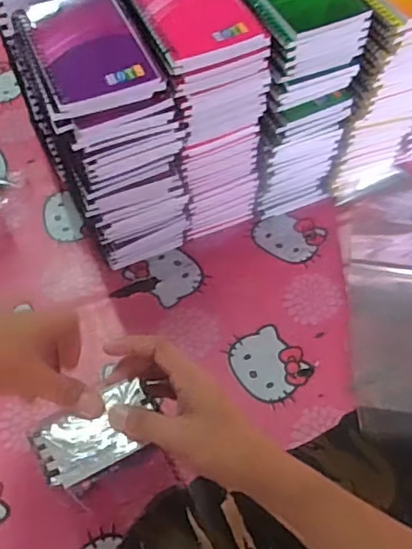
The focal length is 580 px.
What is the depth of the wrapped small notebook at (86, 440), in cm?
43.8
